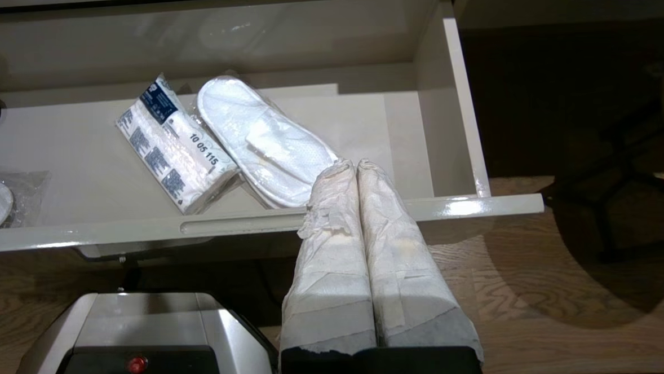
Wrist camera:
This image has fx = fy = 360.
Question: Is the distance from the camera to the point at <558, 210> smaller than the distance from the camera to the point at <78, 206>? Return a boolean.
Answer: false

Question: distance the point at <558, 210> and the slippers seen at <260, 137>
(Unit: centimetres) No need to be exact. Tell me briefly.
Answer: Around 83 cm, point to point.

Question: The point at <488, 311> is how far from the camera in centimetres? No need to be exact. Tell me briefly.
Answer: Close to 88 cm.

